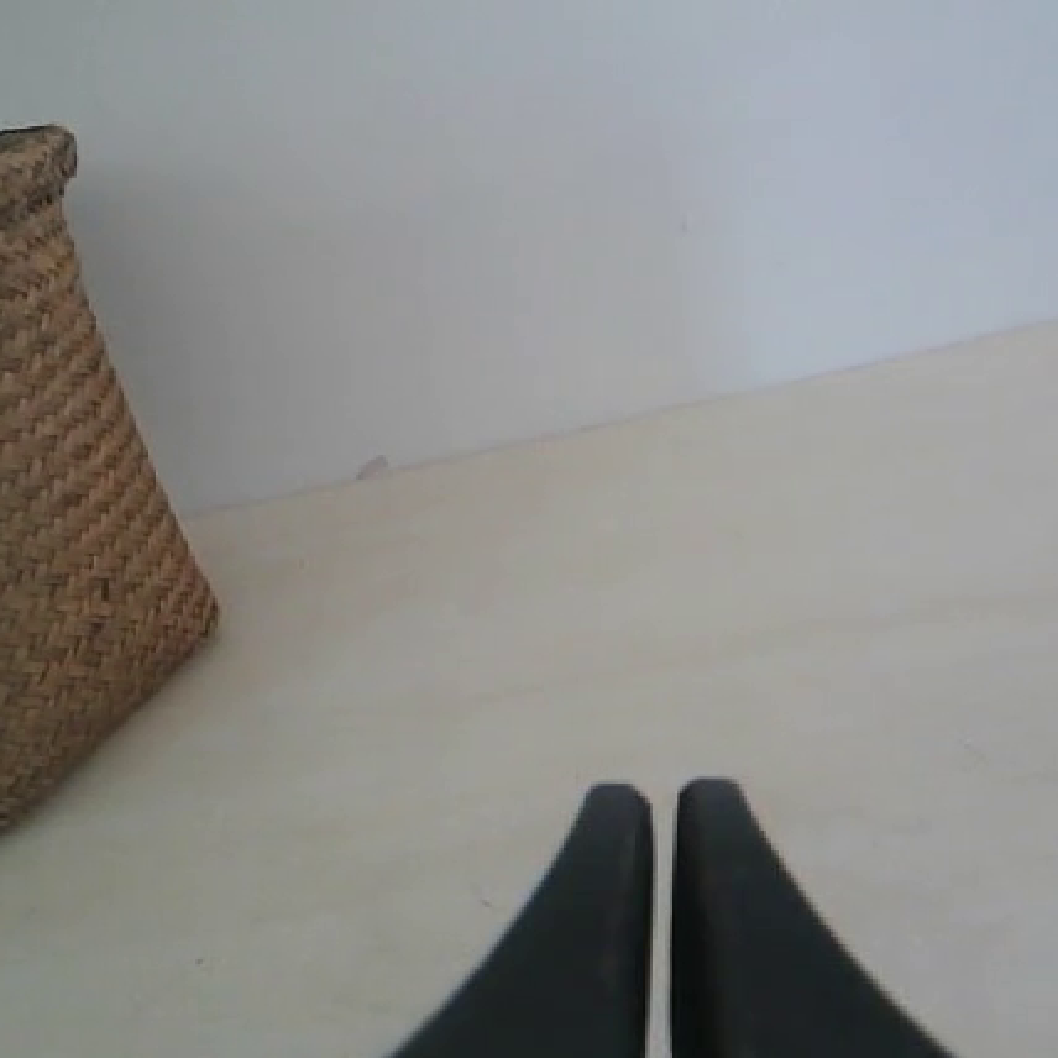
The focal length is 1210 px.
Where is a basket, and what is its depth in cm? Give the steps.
Location: (6, 495)
Edge pixels: (50, 127), (50, 794)
Apparent span = 794 - 127 = 667 px
Physical span: about 27.9 cm
Distance from the camera = focal length * physical span / apparent span = 1210 * 27.9 / 667 = 50.6 cm
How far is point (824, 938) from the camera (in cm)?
8.8
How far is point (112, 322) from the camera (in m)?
0.675
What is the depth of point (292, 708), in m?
0.527
